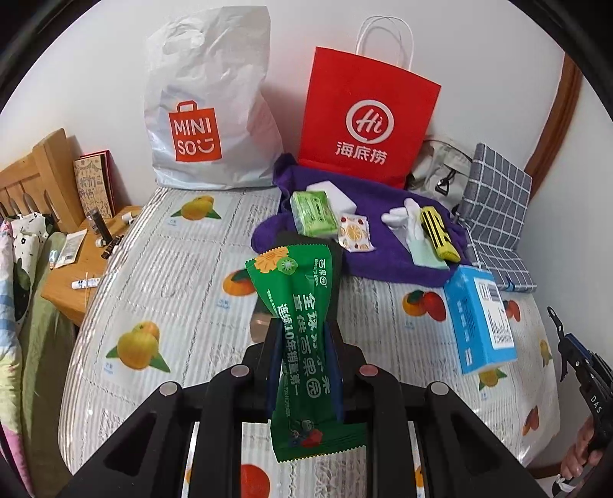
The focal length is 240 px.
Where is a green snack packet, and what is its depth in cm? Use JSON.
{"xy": [313, 217], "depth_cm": 32.5}
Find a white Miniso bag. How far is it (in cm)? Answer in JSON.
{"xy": [211, 126], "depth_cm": 27.6}
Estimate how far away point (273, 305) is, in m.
0.125
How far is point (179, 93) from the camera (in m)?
0.228
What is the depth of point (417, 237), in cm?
37.0
